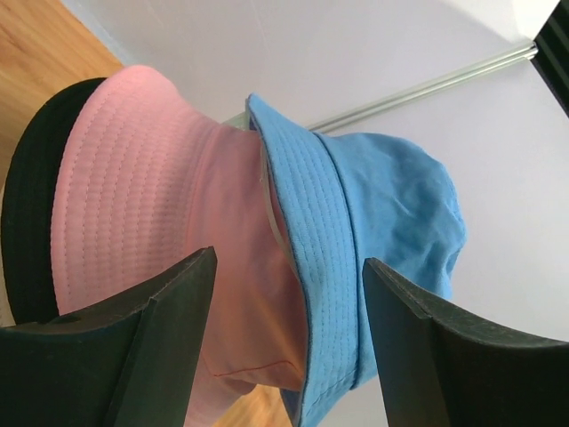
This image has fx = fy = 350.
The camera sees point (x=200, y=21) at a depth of 57.2 cm.
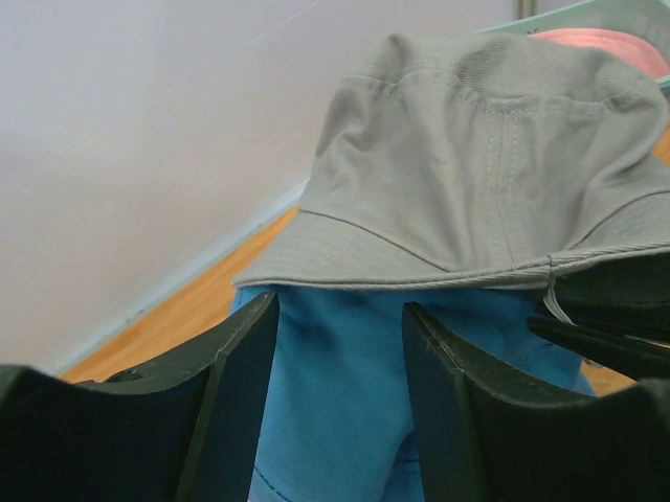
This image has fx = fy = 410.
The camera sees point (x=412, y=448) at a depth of 15.1 cm.
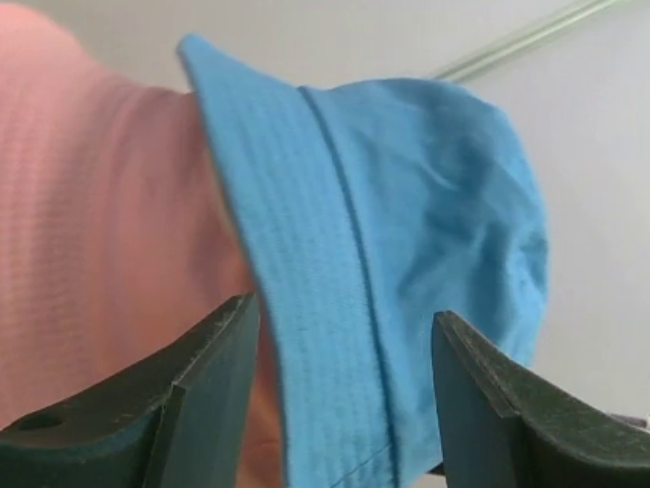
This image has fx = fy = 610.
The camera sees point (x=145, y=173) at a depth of 21.4 cm.
